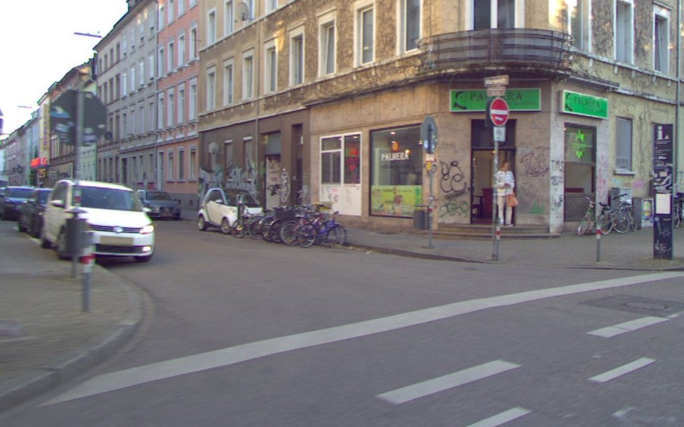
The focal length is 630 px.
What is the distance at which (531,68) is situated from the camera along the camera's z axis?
1628 centimetres

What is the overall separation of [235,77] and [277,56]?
479 cm

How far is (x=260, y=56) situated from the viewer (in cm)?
2829

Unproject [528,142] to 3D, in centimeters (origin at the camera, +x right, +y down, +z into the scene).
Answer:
(521, -193, 1726)

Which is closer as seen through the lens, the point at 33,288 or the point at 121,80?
the point at 33,288

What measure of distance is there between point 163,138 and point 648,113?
1194 inches

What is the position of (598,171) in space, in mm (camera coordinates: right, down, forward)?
(7779, -1234, 18716)

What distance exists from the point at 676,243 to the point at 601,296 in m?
8.43

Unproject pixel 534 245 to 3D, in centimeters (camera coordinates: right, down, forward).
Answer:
(476, 75, 1536)

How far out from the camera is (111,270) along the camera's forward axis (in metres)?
11.9

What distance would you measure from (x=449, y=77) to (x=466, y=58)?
1.10m

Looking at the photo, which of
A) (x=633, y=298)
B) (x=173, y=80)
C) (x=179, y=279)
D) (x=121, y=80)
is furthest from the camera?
(x=121, y=80)

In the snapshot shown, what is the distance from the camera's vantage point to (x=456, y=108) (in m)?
17.5

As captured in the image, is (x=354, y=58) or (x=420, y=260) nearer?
(x=420, y=260)

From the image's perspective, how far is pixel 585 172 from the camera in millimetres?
19137

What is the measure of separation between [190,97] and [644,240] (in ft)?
90.9

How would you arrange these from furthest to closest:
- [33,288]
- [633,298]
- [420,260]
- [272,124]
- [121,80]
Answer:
1. [121,80]
2. [272,124]
3. [420,260]
4. [33,288]
5. [633,298]

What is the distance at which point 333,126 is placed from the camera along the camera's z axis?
22.7 meters

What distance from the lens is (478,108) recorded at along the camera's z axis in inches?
687

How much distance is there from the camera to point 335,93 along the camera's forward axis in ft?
71.7

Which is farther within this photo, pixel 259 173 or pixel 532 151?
pixel 259 173

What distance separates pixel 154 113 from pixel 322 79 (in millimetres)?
23142

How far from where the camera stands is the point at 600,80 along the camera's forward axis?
1826 cm
